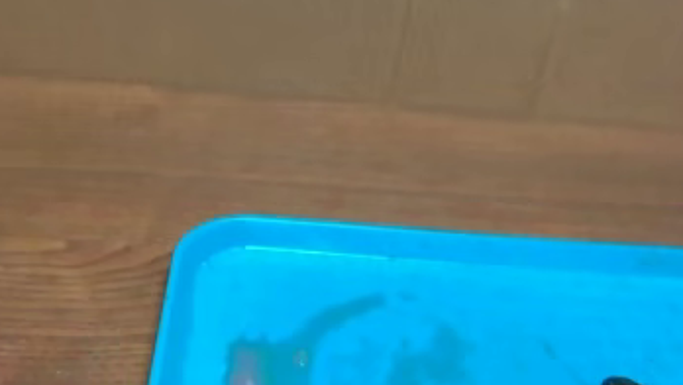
Q1. does pixel (409, 275) sit further than 0.5 meters away from the lens
A1. no

Q2. does pixel (617, 283) sit further than 0.2 meters away from the lens
A2. yes

Q3. does pixel (326, 370) sit further than 0.2 meters away from the lens
A3. yes

Q4. does pixel (546, 177) sit further than 0.84 meters away from the lens
A4. no

Q5. does pixel (572, 256) sit further than 0.3 meters away from the lens
A5. yes

